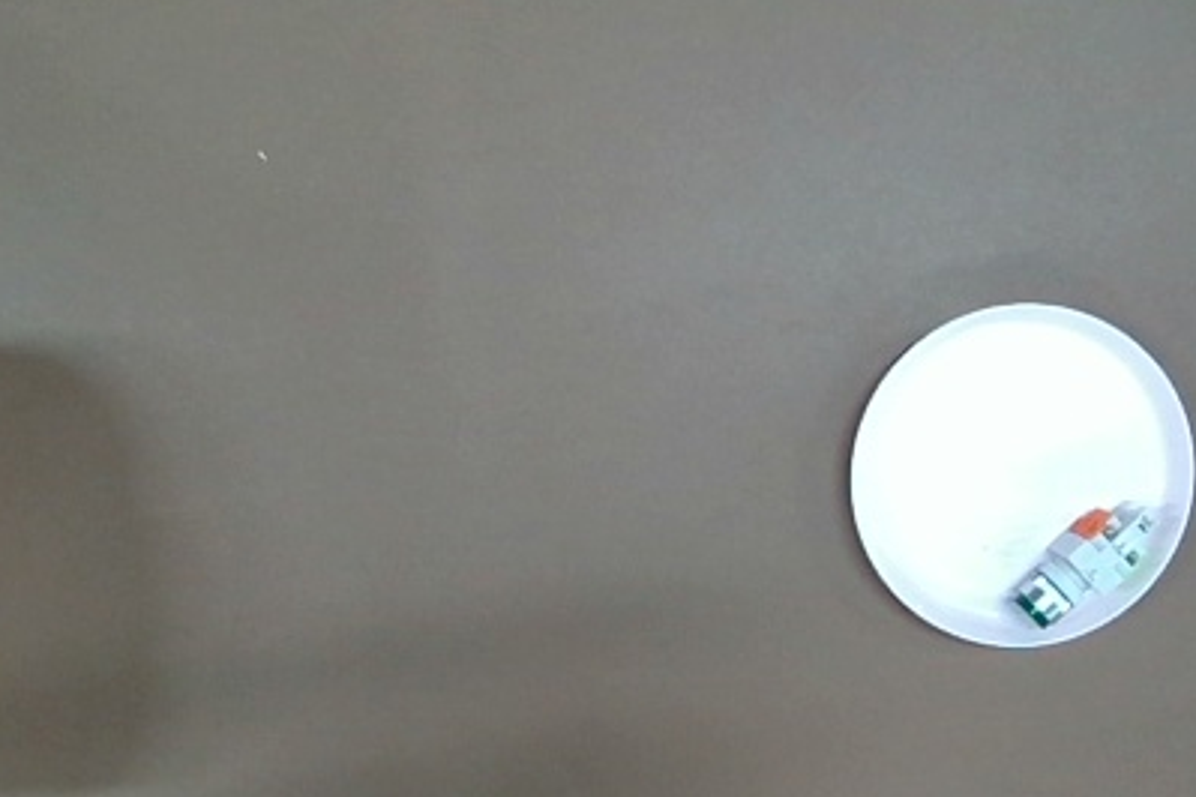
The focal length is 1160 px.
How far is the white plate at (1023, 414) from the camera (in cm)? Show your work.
Physical span ≈ 18.4 cm
Edges: (852, 474), (1194, 474)
Span in pixels = 1194 - 852 = 342 px
Distance = focal length × physical span / span in pixels = 1160 × 18.4 / 342 = 62.4 cm
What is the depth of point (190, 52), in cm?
61.3
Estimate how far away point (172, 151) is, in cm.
62.0
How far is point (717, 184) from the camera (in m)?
0.619
